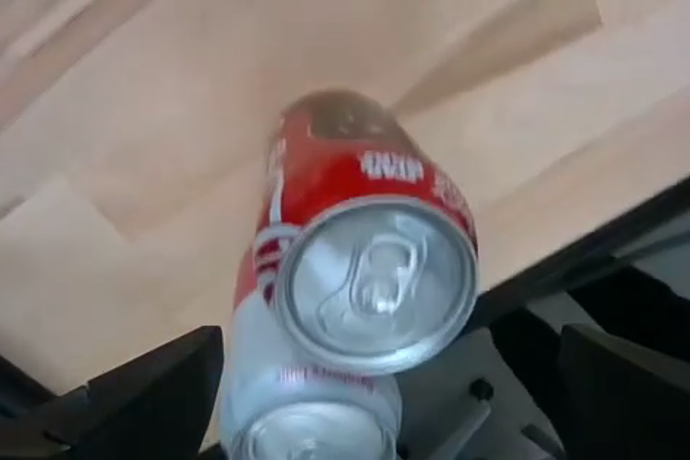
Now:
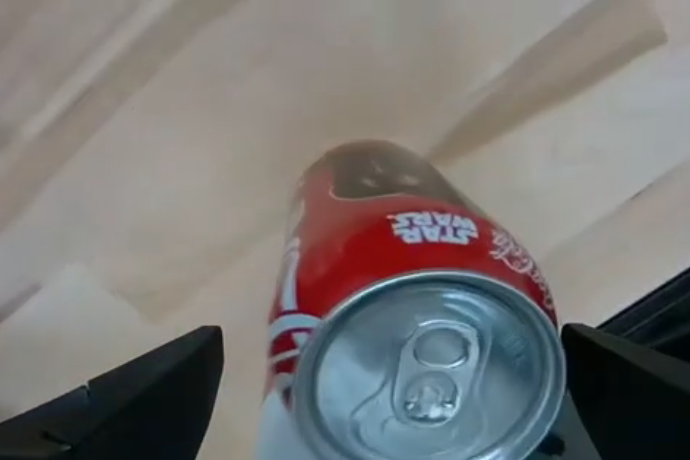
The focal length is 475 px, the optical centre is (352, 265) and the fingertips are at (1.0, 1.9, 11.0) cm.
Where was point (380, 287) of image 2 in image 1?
[348, 208]
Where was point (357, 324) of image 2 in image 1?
[327, 236]
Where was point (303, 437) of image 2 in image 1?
[281, 322]
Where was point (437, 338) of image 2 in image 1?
[387, 250]
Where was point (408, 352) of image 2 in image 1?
[364, 260]
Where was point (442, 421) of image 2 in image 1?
[386, 314]
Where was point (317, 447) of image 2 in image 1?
[292, 331]
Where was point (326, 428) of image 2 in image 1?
[299, 317]
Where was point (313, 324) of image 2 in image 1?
[294, 235]
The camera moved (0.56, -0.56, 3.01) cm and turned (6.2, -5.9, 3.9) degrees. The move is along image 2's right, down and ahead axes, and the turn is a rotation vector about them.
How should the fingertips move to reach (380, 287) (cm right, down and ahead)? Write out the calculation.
In image 1: (348, 208)
Lens distortion: small
Corrected for the turn = (348, 208) rotated by (-6.2, 5.9, -3.9) degrees = (395, 258)
Shift in y = 258 - 287 = -29 px
Pixels from centre = 258 - 265 = -7 px
Depth = (focal length * move down - pixels from centre * move ahead) / shift = (475 * (-0.56) - (-7) * 3.01) / (-29) = (-266 - (-21.07)) / (-29) = -244.93 / (-29) = 8.4 cm
Right of the camera = (x - centre x) * depth / focal length = (380 - 352) * 8.4 / 475 = 0.5 cm
Down from the camera = (y - centre y) * depth / focal length = (287 - 265) * 8.4 / 475 = 0.4 cm
Offset = (right, down, depth) - fingertips = (0.5, 0.4, 8.4) - (1.0, 1.9, 11.0) = (-0.5, -1.5, -2.6) cm
Is that point where the fingertips would close? no
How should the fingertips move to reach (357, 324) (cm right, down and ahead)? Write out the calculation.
In image 1: (327, 236)
Lens distortion: small
Corrected for the turn = (327, 236) rotated by (-6.2, 5.9, -3.9) degrees = (376, 288)
Shift in y = 288 - 324 = -36 px
Pixels from centre = 288 - 265 = 23 px
Depth = (focal length * move down - pixels from centre * move ahead) / shift = (475 * (-0.56) - 23 * 3.01) / (-36) = (-266 - 69.23) / (-36) = -335.23 / (-36) = 9.3 cm
Right of the camera = (x - centre x) * depth / focal length = (357 - 352) * 9.3 / 475 = 0.1 cm
Down from the camera = (y - centre y) * depth / focal length = (324 - 265) * 9.3 / 475 = 1.2 cm
Offset = (right, down, depth) - fingertips = (0.1, 1.2, 9.3) - (1.0, 1.9, 11.0) = (-0.9, -0.7, -1.7) cm
Is that point where the fingertips would close? maybe
